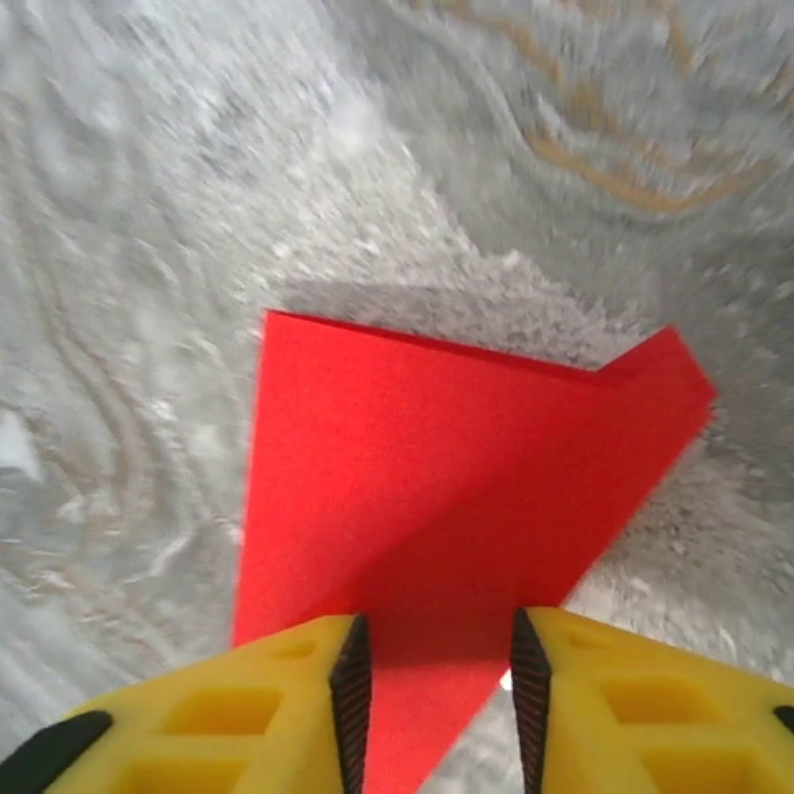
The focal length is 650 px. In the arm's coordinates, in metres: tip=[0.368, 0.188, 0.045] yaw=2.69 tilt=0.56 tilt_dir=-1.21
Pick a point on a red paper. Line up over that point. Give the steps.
Red paper: pixel (432, 480)
Spot straight below the gripper: (474, 609)
Offset right in the picture ≈ -0.008 m
Offset up in the picture ≈ 0.021 m
Picture right, in the arm's axes = (cos(yaw), sin(yaw)) = (cos(2.69), sin(2.69)) = (-0.900, 0.436)
Picture up, in the arm's axes = (-sin(yaw), cos(yaw)) = (-0.436, -0.900)
Move = offset right × picture right + offset up × picture up = -0.008 × (-0.900, 0.436) + 0.021 × (-0.436, -0.900) = (-0.002, -0.022) m
New position = tip + move = (0.368, 0.188) + (-0.002, -0.022) = (0.366, 0.166) m
Length of the move = √((-0.002)² + (-0.022)²) = 0.022 m
Lined up already (within 0.02 m)? 0.022 ≥ 0.02, so no
